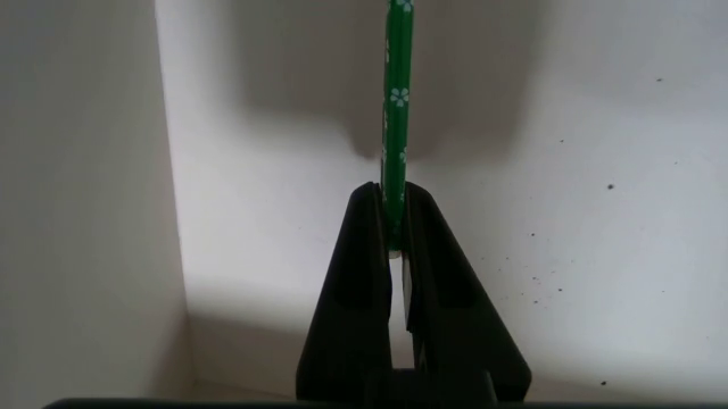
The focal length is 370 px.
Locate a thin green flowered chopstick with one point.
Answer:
(397, 78)

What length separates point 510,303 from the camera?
16.1cm

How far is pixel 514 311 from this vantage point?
163 millimetres
